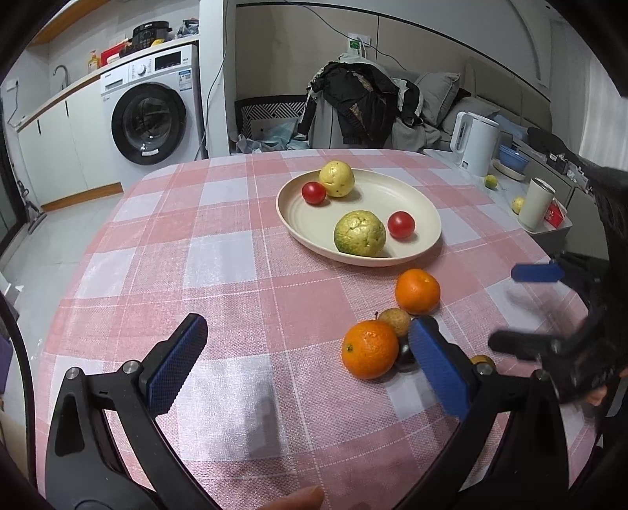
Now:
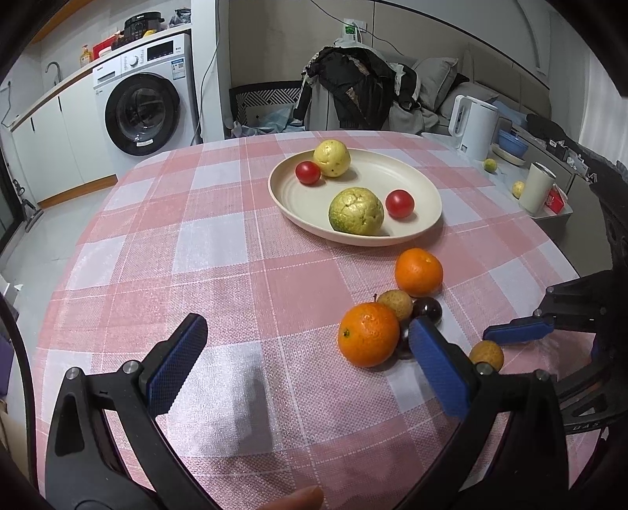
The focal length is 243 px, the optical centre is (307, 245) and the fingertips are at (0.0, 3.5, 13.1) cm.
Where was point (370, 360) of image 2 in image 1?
[371, 373]
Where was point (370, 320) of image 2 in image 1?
[372, 336]
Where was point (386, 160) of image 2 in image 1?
[388, 180]
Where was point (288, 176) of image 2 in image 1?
[294, 196]
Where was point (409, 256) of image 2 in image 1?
[409, 276]
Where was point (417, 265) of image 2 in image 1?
[416, 285]
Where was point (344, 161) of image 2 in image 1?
[348, 182]
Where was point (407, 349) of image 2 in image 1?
[406, 361]
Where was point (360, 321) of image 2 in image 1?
[362, 337]
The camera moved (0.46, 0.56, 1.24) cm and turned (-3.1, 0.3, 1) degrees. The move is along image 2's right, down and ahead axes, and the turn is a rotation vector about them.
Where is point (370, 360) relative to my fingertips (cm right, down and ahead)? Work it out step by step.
In image 1: (371, 373)
Lens distortion: too large to triangulate
Estimated depth: about 12.1 cm
Right of the camera: about 3.5 cm
Down from the camera: about 6.4 cm
Offset = (right, down, depth) - fingertips = (3.5, 6.4, 12.1) - (0.0, 3.5, 13.1) = (3.5, 2.9, -1.0) cm
Would closing now pinch that exact spot? no
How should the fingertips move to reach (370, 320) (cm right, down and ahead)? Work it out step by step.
In image 1: (372, 336)
Lens distortion: small
Corrected for the turn = (372, 336) rotated by (3.1, -0.3, -1) degrees = (371, 320)
Parallax in x = 371 - 370 = 1 px, too small to triangulate
Estimated depth: about 12.5 cm
Right of the camera: about 3.5 cm
Down from the camera: about 4.1 cm
Offset = (right, down, depth) - fingertips = (3.5, 4.1, 12.5) - (0.0, 3.5, 13.1) = (3.5, 0.6, -0.6) cm
Would closing now pinch that exact spot? maybe
